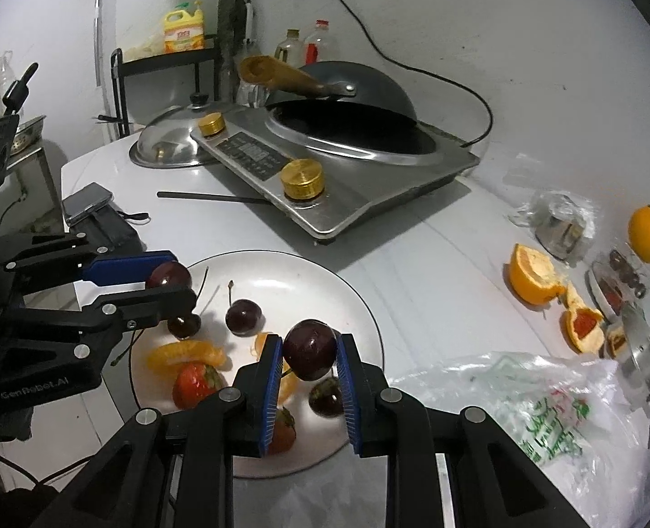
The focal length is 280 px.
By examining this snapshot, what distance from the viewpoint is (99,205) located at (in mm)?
261

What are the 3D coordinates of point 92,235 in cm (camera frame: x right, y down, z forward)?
(-26.2, -3.4, 23.4)

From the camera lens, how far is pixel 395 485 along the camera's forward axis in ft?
0.149

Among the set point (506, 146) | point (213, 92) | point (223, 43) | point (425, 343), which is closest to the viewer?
point (425, 343)

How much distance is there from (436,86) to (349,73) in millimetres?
250

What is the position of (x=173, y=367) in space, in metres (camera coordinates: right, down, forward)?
(-0.103, 0.071, 0.161)

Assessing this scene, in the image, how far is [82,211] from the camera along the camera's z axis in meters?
0.244

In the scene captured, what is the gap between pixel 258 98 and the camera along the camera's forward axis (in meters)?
0.580

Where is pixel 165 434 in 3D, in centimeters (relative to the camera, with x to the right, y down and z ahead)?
(-4.5, 4.9, 5.9)

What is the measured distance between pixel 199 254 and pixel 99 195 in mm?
184

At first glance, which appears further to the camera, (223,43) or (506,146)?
(223,43)

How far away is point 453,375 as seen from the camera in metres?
0.194

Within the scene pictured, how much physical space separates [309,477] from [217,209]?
0.314 m

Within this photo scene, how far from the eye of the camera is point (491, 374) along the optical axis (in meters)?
0.184

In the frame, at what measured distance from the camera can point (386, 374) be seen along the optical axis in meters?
0.212

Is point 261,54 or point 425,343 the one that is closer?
point 425,343

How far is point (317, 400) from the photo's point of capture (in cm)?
16.6

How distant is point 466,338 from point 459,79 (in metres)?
0.531

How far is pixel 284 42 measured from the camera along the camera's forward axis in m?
0.586

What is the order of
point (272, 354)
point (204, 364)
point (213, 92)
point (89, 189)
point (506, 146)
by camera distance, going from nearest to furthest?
point (272, 354) → point (204, 364) → point (89, 189) → point (506, 146) → point (213, 92)

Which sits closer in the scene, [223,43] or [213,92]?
[223,43]

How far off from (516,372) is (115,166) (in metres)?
0.679

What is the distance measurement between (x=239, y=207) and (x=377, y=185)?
18.1cm
